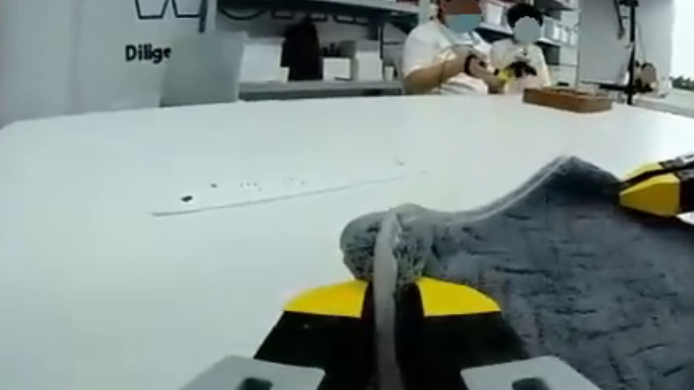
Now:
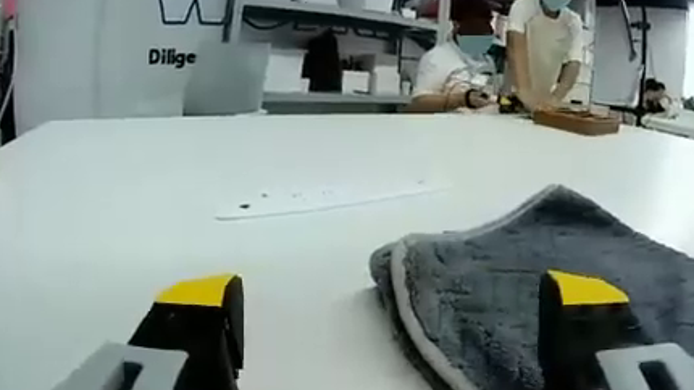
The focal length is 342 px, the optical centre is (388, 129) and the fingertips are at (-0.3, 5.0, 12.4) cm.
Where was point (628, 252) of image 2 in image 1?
[663, 237]
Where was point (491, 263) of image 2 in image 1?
[495, 259]
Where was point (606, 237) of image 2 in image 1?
[633, 220]
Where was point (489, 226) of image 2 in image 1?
[489, 209]
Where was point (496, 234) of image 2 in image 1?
[498, 219]
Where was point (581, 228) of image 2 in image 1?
[603, 209]
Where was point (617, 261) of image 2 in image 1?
[653, 250]
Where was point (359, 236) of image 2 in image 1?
[324, 225]
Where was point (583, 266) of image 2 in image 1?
[612, 258]
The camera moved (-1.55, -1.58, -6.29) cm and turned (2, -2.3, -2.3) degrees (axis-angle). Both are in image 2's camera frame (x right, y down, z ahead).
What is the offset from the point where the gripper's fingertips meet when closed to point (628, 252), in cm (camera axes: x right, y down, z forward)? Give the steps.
Match in image 1: (663, 237)
Lens distortion: too large to triangulate
Estimated depth ≈ 23.2 cm
Right of the camera ≈ 21.1 cm
Down from the camera ≈ 10.9 cm
Offset = (right, down, depth) - fingertips = (21.1, 10.9, 23.2) - (-0.3, 5.0, 12.4) = (21.4, 5.9, 10.8) cm
Between the fingers? no
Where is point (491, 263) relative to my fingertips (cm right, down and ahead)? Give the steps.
Match in image 1: (495, 259)
Lens distortion: too large to triangulate
Estimated depth ≈ 21.4 cm
Right of the camera ≈ 7.0 cm
Down from the camera ≈ 9.2 cm
Offset = (right, down, depth) - fingertips = (7.0, 9.2, 21.4) - (-0.3, 5.0, 12.4) = (7.3, 4.2, 9.0) cm
Between the fingers? no
